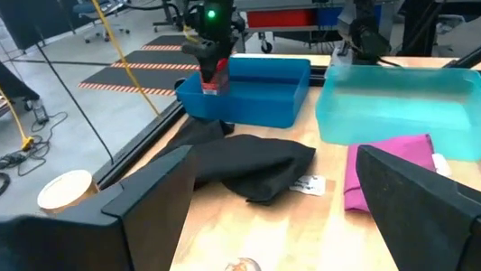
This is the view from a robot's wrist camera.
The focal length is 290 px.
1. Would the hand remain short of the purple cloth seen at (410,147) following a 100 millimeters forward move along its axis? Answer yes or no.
yes
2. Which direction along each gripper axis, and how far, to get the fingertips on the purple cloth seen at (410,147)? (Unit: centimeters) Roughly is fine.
Move the gripper 21 centimeters to the right, 12 centimeters down and 25 centimeters forward.
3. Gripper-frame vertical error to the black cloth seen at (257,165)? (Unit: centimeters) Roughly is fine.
For the arm to point straight at the black cloth seen at (257,165), its up/down shift in the gripper's frame is 16 centimeters down.
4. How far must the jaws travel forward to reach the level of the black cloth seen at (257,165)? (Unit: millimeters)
267 millimeters or so.
